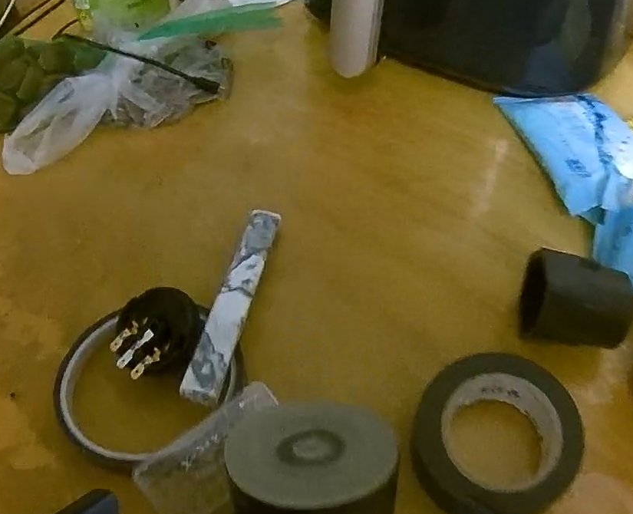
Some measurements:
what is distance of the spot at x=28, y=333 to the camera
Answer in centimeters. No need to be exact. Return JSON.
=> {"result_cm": 27}
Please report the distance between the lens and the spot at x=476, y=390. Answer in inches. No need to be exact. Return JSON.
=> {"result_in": 9}
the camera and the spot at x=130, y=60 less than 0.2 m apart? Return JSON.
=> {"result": false}
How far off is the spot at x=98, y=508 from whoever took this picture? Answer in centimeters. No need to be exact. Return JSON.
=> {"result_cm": 11}
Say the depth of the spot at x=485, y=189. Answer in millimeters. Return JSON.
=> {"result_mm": 332}
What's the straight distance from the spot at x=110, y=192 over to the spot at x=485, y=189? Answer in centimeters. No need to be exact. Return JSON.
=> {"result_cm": 23}
